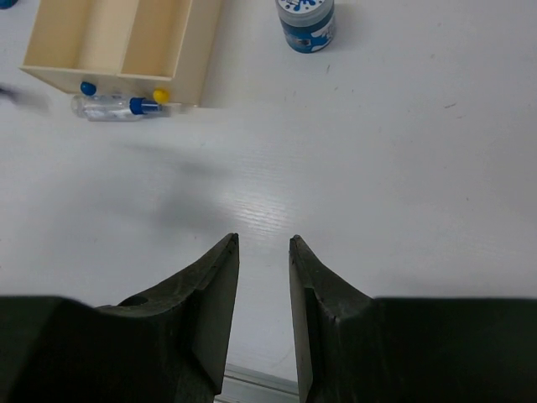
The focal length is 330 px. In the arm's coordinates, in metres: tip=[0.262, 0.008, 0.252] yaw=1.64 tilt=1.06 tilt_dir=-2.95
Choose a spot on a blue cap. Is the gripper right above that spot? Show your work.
Blue cap: pixel (140, 105)
Where the gripper would land: (316, 251)
Error right in the picture ≈ -0.223 m
Error up in the picture ≈ 0.187 m
Picture right, in the arm's axes = (cos(yaw), sin(yaw)) = (cos(1.64), sin(1.64)) = (-0.069, 0.998)
Picture up, in the arm's axes = (-sin(yaw), cos(yaw)) = (-0.998, -0.069)
Move = error right × picture right + error up × picture up = -0.223 × (-0.069, 0.998) + 0.187 × (-0.998, -0.069) = (-0.171, -0.235) m
New position = tip + move = (0.262, 0.008) + (-0.171, -0.235) = (0.091, -0.227) m
Distance to move = √((-0.171)² + (-0.235)²) = 0.291 m
Lined up (within 0.02 m)? 0.291 ≥ 0.02, so no
